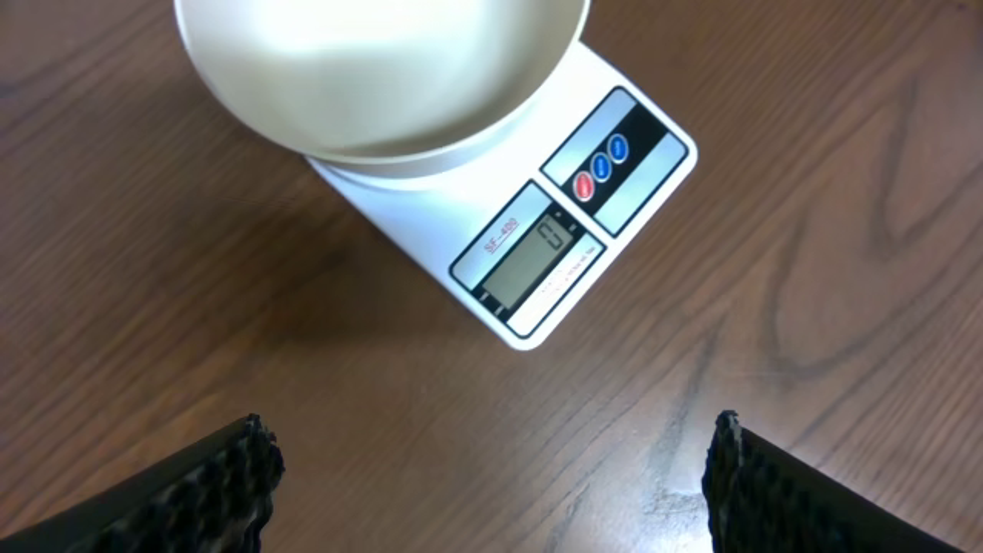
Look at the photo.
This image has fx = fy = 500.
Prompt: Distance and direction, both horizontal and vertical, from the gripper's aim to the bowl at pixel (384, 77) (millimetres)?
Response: Left 57 millimeters; up 52 millimeters

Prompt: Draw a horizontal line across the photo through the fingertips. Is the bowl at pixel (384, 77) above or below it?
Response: Above

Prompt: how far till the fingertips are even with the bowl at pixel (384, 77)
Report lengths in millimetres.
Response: 204 millimeters

